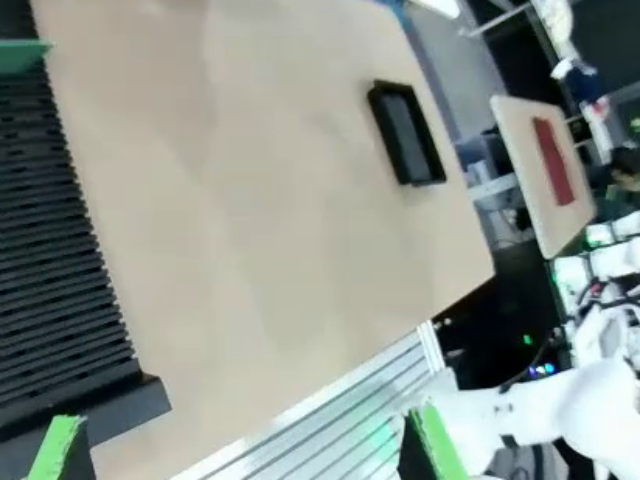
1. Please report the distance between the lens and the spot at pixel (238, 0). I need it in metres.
0.734 m
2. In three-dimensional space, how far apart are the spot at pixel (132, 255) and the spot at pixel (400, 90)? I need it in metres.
0.633 m
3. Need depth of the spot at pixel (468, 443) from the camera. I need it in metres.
0.951 m
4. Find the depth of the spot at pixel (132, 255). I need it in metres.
0.494 m
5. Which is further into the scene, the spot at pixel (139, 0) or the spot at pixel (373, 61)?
The spot at pixel (373, 61)
